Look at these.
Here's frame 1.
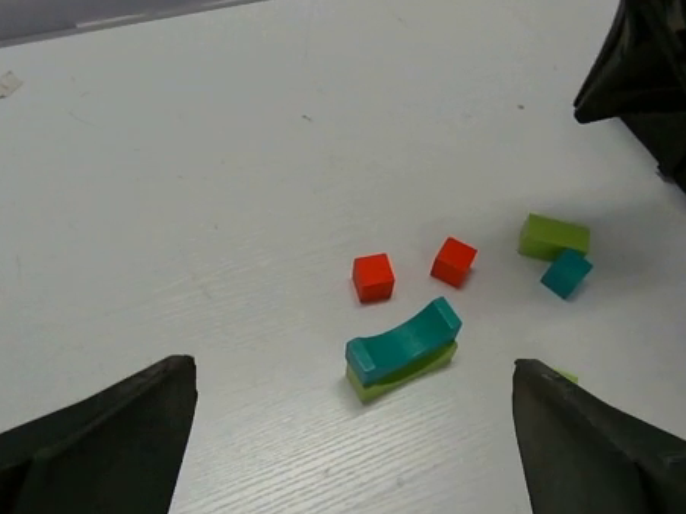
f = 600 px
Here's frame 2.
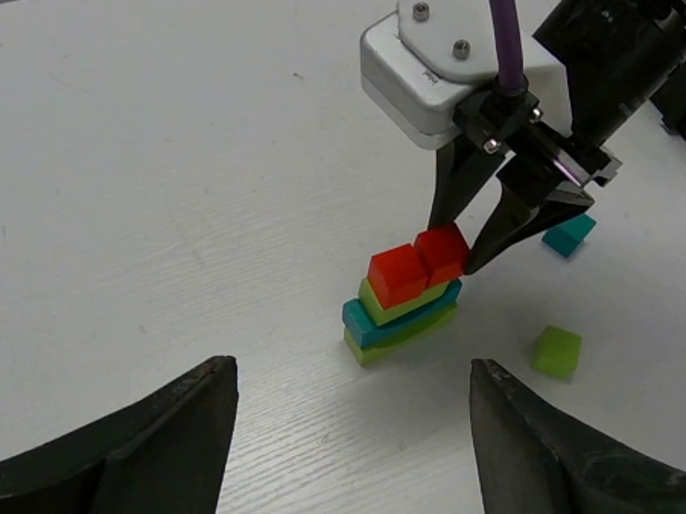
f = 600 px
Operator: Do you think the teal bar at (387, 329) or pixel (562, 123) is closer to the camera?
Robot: pixel (562, 123)
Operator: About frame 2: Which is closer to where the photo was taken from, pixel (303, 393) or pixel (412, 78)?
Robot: pixel (412, 78)
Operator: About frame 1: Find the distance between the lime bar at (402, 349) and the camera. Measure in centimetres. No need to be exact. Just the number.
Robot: 39
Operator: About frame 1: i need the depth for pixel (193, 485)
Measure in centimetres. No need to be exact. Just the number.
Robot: 37
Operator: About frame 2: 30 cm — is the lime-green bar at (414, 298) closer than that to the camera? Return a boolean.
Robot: false
